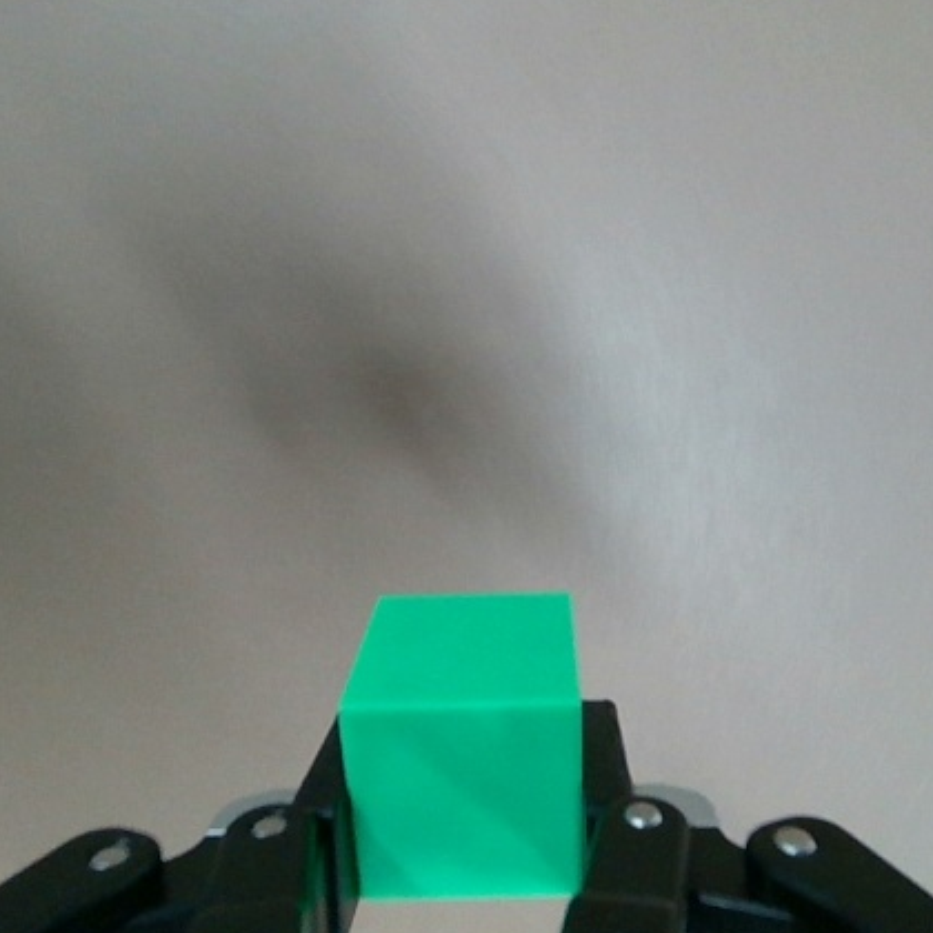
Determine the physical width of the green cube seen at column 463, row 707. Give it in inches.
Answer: ~1.3 inches
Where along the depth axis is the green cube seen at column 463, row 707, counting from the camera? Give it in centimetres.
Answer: ~12.2 centimetres
